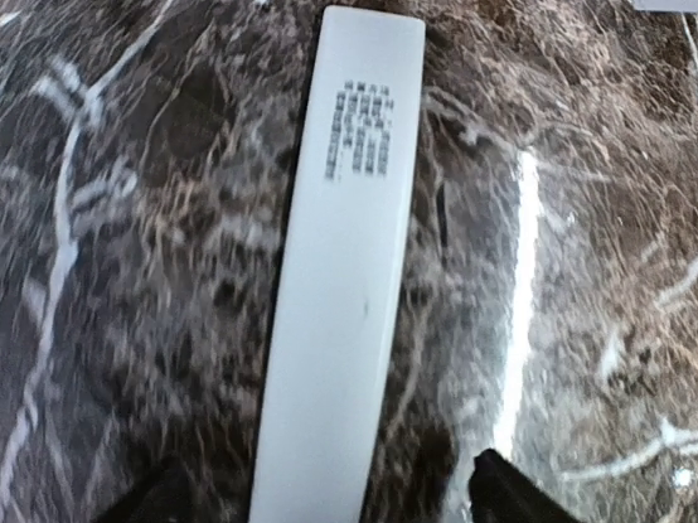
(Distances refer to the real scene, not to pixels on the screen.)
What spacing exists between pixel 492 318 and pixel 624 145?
73 mm

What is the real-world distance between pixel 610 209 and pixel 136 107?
5.56 inches

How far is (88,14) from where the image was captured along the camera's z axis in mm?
105

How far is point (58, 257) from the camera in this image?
101 mm

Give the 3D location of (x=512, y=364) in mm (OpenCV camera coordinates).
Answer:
(44, 28, 109)

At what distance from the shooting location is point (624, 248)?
11.4 cm

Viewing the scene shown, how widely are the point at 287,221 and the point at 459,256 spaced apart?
0.147ft

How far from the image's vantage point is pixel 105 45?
0.344 feet

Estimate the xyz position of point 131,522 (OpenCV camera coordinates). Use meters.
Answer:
(-0.041, 0.051, 0.066)

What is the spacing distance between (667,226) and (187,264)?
0.147m

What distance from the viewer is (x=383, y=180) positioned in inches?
4.13

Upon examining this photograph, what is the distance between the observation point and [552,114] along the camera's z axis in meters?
0.114

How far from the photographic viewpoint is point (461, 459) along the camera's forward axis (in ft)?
0.349

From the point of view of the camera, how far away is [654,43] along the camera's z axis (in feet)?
0.396

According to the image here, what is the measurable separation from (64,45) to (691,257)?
0.714 ft

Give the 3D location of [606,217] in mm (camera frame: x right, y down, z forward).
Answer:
(78, -13, 114)

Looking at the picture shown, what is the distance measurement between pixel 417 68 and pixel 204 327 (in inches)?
3.45

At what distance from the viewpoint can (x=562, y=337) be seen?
11.1 cm
